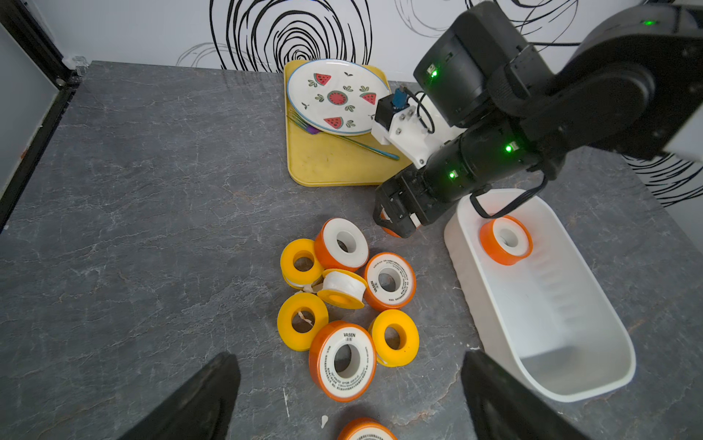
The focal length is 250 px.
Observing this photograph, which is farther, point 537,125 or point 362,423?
point 362,423

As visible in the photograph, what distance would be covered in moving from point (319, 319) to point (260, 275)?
0.097 metres

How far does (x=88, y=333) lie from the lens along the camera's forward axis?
0.264 metres

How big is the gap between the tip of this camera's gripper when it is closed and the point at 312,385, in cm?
22.1

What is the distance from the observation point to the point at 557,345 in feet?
1.105

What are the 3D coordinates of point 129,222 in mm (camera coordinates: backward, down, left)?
(-325, 0, 291)

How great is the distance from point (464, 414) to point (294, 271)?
0.835 ft

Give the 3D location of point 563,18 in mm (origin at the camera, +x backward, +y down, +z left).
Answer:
(-554, -430, -485)

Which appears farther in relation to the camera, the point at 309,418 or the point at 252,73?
the point at 252,73

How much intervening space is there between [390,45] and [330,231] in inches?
17.65

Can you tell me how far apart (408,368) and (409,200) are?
190 millimetres

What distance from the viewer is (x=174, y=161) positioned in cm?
37.9

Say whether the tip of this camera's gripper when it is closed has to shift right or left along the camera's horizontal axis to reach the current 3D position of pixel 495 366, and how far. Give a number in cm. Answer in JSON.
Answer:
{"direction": "right", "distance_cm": 4.8}

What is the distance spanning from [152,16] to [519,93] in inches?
23.14

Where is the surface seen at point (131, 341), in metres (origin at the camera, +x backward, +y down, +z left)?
(-0.267, 0.122, 0.237)

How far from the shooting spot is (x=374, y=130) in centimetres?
31.8

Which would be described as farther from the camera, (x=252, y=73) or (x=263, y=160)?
(x=252, y=73)

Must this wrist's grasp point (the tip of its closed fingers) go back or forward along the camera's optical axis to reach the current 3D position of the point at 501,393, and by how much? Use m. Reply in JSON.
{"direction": "back", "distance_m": 0.024}

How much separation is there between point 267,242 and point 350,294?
14.2 cm

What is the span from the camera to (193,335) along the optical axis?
0.916 feet

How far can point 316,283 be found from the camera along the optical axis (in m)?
0.317

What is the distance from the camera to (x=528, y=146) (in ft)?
0.628

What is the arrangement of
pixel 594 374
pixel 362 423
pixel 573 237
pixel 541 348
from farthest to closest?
pixel 573 237 → pixel 541 348 → pixel 594 374 → pixel 362 423

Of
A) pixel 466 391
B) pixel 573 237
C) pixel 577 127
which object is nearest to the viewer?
pixel 466 391

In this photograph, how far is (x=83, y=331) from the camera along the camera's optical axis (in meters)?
0.265

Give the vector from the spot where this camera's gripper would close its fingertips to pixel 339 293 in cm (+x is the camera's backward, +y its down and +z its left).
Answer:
(-18.3, 2.5, 1.1)

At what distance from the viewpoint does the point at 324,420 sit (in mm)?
263
